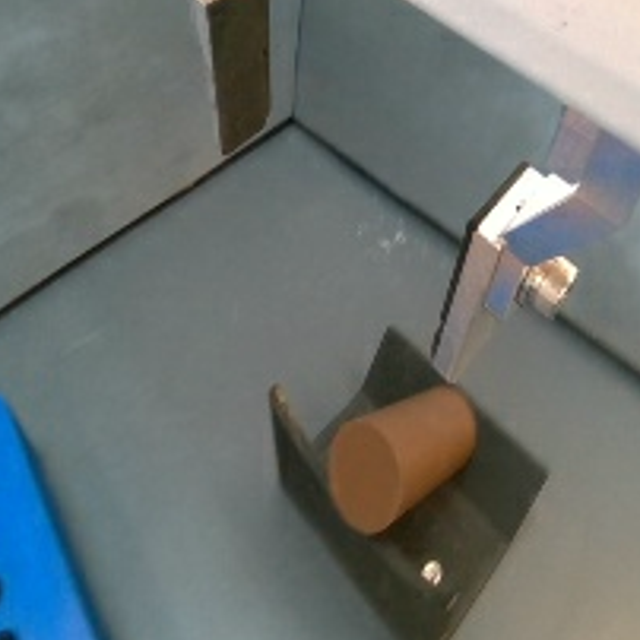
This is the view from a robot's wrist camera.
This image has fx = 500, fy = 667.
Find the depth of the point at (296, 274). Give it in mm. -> 425
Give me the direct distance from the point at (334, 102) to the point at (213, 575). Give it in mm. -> 369
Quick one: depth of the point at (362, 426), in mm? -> 232
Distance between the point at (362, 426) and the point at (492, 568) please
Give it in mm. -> 117
